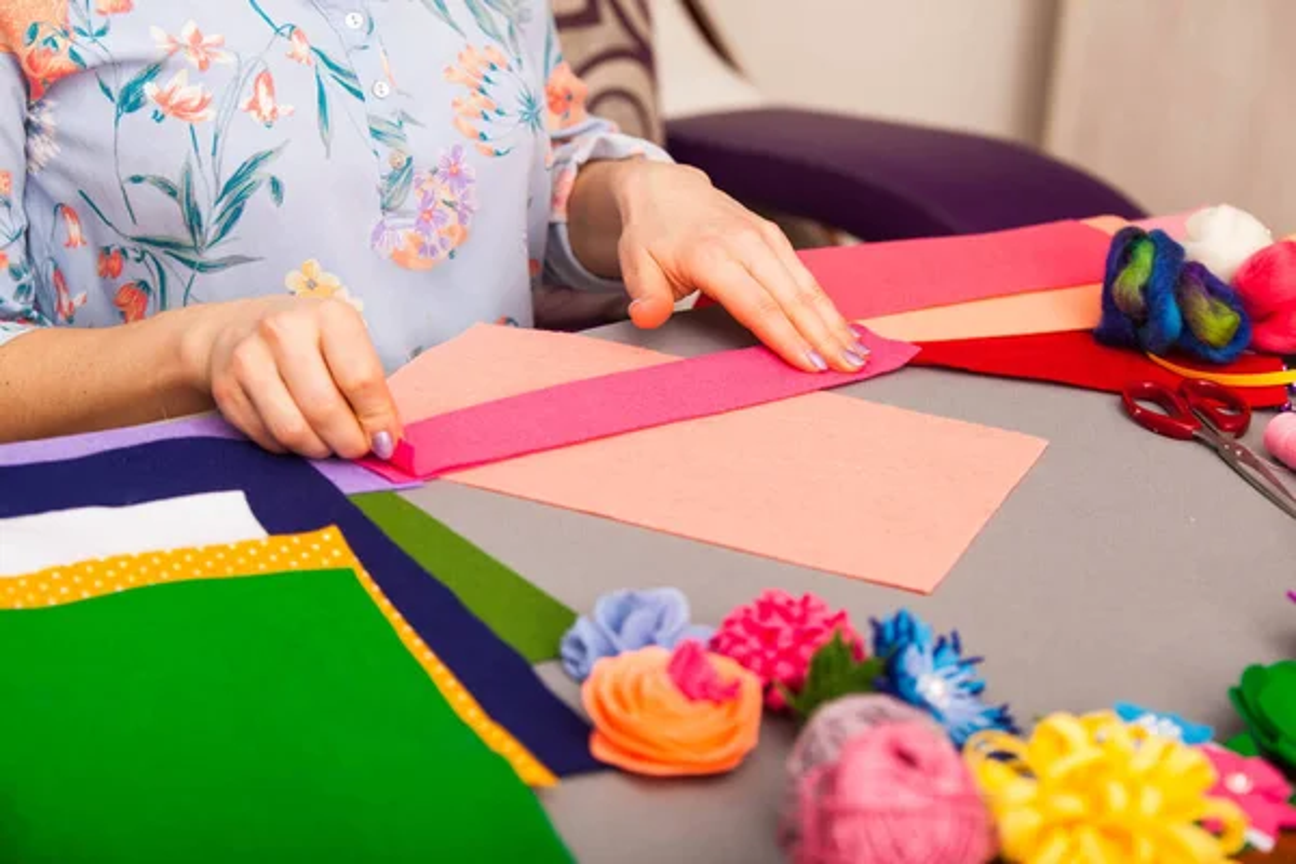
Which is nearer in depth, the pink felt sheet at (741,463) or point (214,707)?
point (214,707)
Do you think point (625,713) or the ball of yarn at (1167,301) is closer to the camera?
point (625,713)
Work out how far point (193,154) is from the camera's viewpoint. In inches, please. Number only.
41.5
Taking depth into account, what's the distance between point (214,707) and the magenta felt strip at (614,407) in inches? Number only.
11.0
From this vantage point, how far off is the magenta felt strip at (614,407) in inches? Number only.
38.1
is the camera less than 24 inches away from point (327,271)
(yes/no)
No
